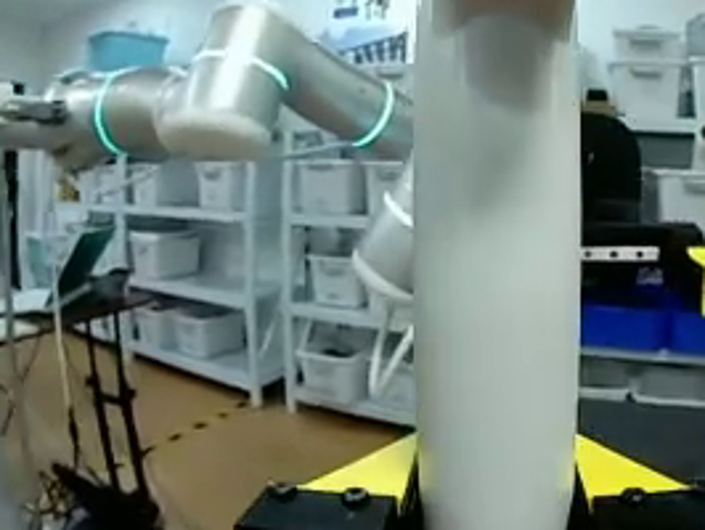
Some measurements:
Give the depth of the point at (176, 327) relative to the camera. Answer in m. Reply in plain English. It's about 3.21 m away.
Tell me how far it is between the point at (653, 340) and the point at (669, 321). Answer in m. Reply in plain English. My estimate is 0.09 m.
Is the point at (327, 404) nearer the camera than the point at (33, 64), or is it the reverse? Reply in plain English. The point at (327, 404), by the look of it.
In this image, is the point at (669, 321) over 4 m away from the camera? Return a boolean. False
